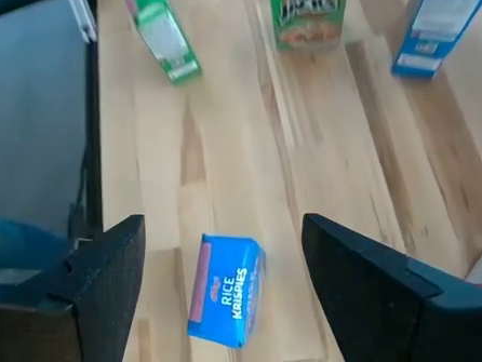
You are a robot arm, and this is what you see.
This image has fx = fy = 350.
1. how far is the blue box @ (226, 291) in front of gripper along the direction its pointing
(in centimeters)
10.0 centimeters from the fingertips.
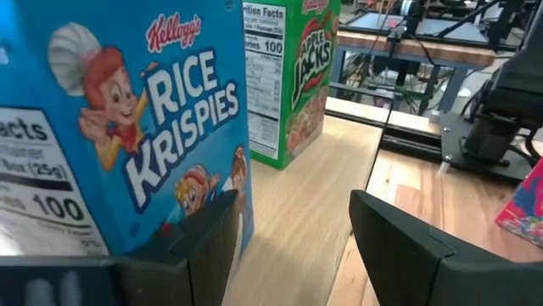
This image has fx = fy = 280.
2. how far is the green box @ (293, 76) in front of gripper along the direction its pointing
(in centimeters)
7.4 centimeters from the fingertips.
